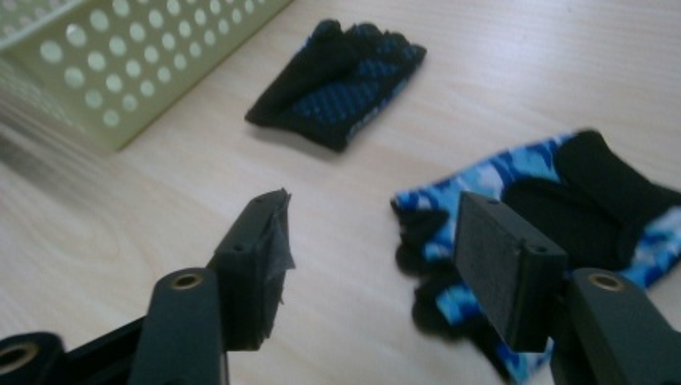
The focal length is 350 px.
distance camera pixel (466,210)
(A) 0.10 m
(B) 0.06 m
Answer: A
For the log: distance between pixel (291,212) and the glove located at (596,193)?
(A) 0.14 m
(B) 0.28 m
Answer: A
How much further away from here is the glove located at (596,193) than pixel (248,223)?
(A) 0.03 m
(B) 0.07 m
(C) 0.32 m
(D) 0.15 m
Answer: B
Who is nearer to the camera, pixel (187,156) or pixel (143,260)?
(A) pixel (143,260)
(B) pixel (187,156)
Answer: A
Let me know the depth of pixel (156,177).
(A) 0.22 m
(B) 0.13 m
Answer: A
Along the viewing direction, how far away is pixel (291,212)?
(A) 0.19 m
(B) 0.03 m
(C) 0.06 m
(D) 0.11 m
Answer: A
